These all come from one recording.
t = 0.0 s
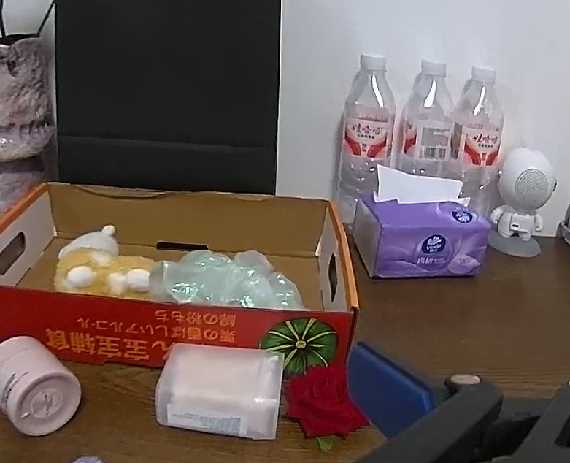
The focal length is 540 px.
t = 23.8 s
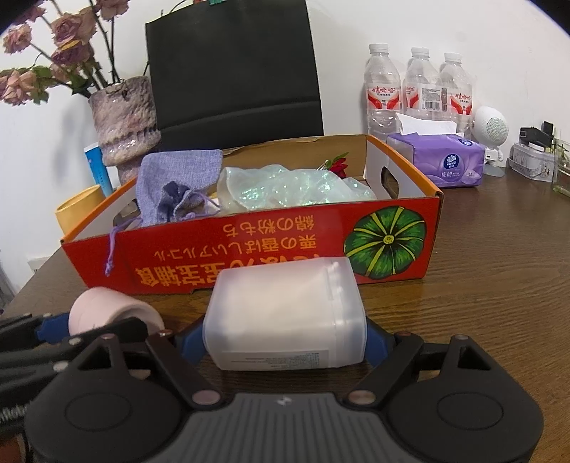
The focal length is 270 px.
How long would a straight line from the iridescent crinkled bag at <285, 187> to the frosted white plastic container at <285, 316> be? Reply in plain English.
distance from the iridescent crinkled bag at <285, 187> to the frosted white plastic container at <285, 316> is roughly 9.5 centimetres
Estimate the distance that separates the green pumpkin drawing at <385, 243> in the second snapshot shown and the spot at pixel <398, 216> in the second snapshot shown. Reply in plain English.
From the green pumpkin drawing at <385, 243> in the second snapshot shown to the spot at pixel <398, 216> in the second snapshot shown it is 2.2 centimetres.
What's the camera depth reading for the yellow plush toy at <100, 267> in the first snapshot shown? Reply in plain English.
The image puts the yellow plush toy at <100, 267> in the first snapshot shown at a depth of 45.4 centimetres.
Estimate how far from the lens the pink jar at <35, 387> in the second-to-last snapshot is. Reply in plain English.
Measured from the camera, the pink jar at <35, 387> in the second-to-last snapshot is 31.6 centimetres away.
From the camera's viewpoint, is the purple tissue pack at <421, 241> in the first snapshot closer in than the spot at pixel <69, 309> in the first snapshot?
No
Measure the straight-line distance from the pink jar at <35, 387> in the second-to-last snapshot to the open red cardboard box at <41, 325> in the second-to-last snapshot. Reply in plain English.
distance from the pink jar at <35, 387> in the second-to-last snapshot to the open red cardboard box at <41, 325> in the second-to-last snapshot is roughly 8.7 centimetres
